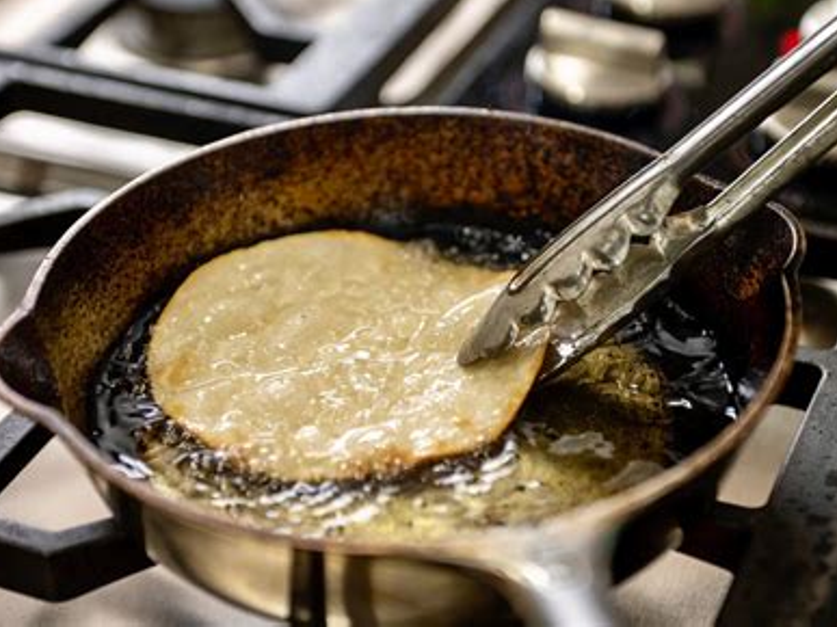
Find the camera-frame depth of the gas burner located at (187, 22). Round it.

About 41 inches

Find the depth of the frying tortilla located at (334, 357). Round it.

About 30 inches

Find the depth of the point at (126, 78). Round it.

About 37 inches

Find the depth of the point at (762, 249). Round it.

About 29 inches

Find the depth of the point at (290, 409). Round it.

About 29 inches

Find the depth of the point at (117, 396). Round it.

About 29 inches

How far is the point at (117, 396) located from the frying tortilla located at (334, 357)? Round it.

About 3 inches

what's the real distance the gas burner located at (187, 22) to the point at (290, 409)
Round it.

About 15 inches

